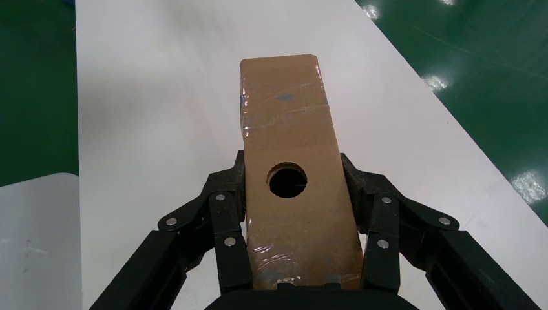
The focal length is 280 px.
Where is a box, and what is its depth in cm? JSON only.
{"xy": [303, 241], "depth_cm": 12.3}
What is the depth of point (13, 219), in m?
0.691
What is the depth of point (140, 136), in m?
0.423
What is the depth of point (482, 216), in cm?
34.7
